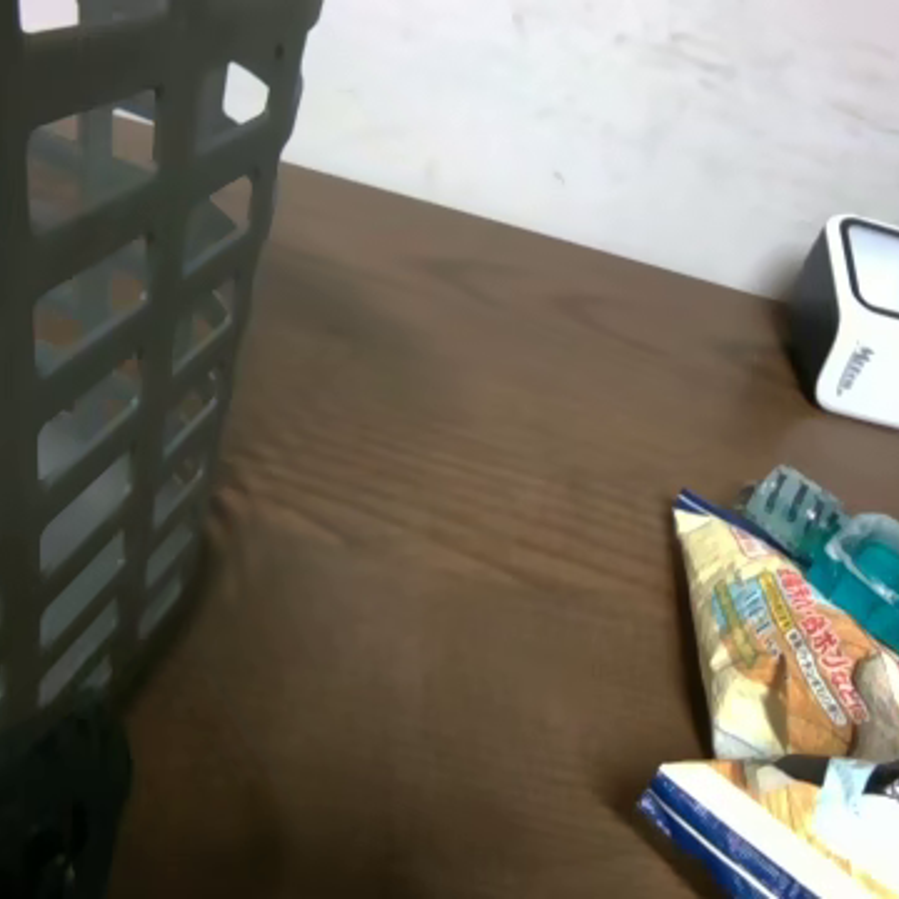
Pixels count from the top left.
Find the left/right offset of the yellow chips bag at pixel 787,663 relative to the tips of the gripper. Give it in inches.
right: 3.6 inches
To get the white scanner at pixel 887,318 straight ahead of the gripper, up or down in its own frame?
down
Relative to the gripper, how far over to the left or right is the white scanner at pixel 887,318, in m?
right: 0.215 meters
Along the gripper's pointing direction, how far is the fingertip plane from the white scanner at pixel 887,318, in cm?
38.9 centimeters
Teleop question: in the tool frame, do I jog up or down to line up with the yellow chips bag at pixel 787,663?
down
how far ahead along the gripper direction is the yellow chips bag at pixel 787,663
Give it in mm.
144 millimeters
